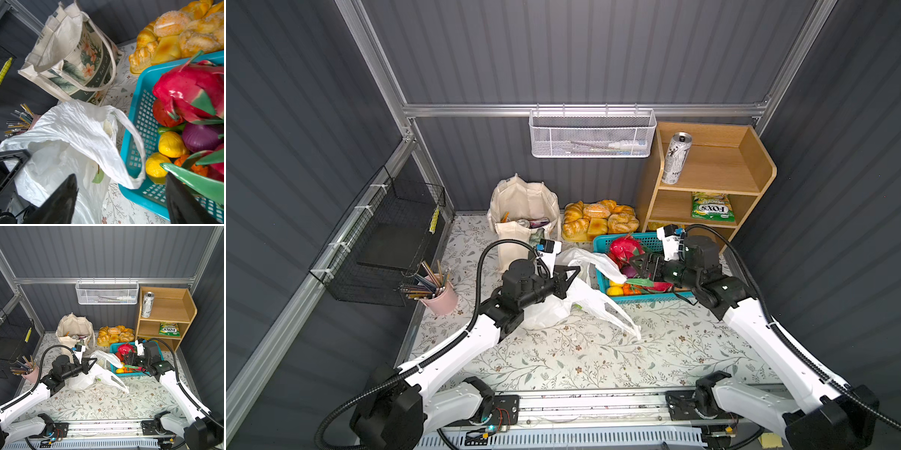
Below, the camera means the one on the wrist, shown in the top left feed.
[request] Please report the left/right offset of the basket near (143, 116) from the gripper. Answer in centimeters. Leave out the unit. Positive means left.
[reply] -5.0
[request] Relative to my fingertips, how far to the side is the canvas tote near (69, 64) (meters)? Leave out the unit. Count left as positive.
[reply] 0.131
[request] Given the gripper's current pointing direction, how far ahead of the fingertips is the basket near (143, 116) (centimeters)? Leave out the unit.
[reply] 18.3
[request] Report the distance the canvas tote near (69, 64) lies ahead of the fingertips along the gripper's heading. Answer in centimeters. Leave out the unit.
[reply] 27.6
